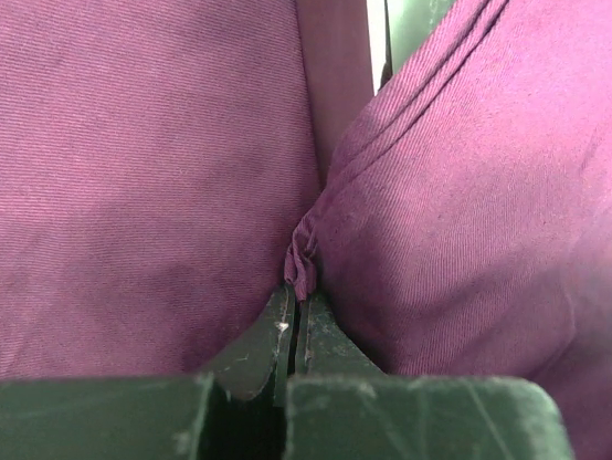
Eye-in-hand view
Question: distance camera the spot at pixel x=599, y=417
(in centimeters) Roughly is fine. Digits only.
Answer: 17

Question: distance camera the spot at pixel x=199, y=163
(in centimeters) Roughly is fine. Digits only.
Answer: 12

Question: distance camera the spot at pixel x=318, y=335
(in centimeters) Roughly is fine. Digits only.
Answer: 10

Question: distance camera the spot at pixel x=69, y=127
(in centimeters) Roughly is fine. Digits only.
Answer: 10

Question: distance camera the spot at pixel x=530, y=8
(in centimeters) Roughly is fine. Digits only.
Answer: 12

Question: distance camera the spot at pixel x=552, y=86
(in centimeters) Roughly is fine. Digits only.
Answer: 13

